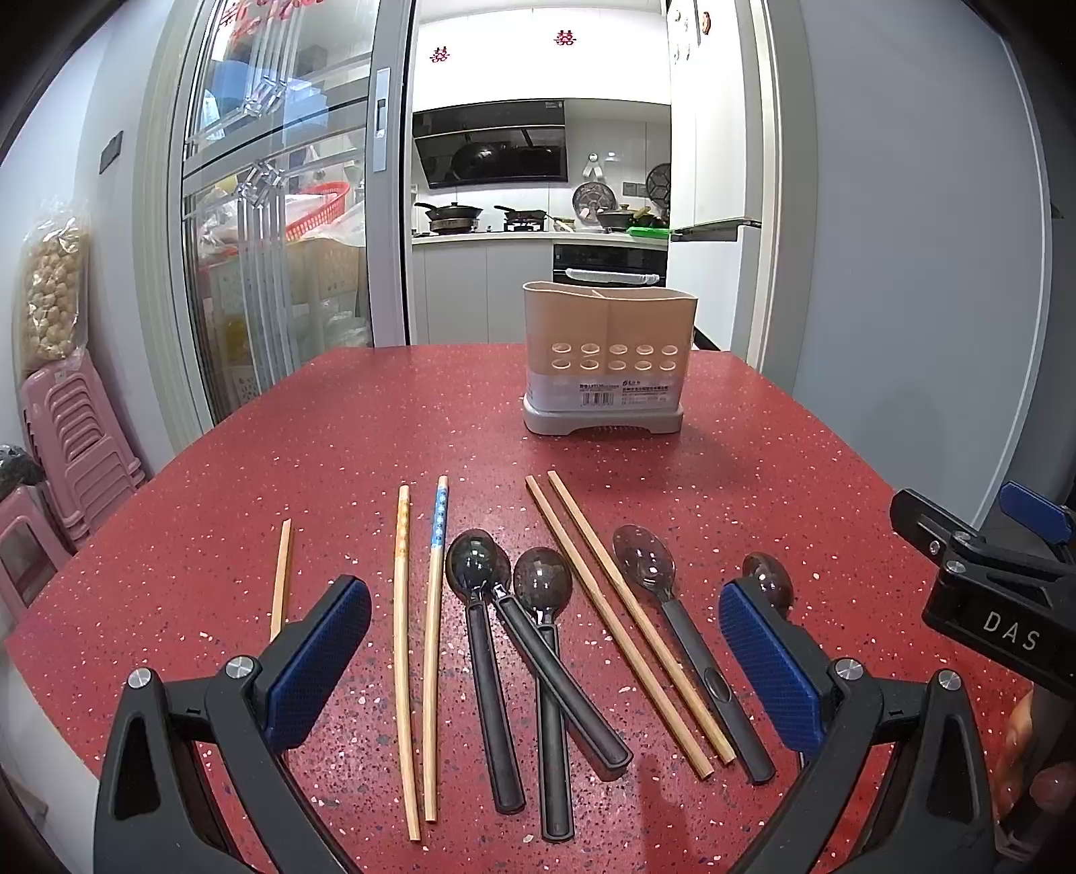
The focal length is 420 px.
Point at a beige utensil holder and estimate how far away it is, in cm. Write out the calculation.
Position in the image: (606, 353)
Edges: (610, 288), (610, 424)
Size in the image = 424 - 288 = 136 px
True size: about 11.7 cm
Distance = focal length * true size / size in the image = 420 * 11.7 / 136 = 36.1 cm
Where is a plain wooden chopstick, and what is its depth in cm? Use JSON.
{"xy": [633, 657], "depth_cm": 15.3}
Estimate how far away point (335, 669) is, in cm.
7.9
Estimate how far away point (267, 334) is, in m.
0.752
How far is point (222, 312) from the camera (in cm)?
74.7
